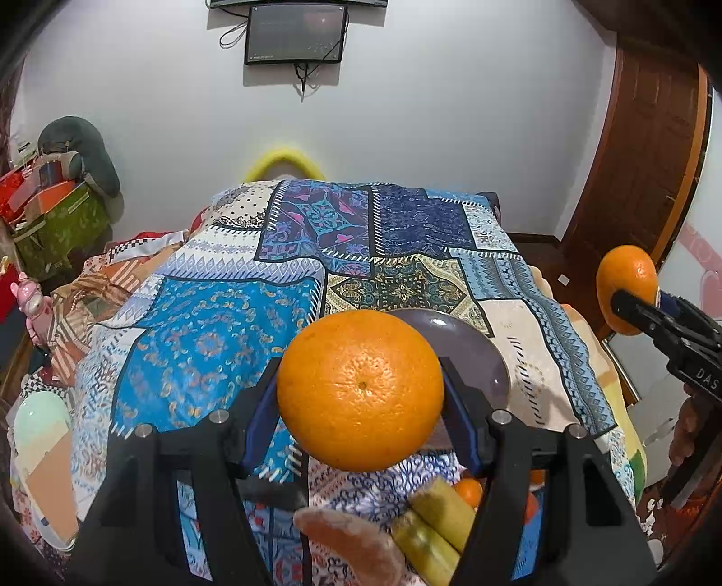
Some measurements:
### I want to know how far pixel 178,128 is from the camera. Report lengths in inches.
Roughly 34.7 inches.

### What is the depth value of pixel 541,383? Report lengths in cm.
Roughly 29.6 centimeters.

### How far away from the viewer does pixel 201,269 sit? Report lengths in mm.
Roughly 375 millimeters.

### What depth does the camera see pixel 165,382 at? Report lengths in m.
Roughly 0.214 meters.

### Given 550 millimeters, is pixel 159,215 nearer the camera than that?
No.

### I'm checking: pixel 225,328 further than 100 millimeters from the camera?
Yes.

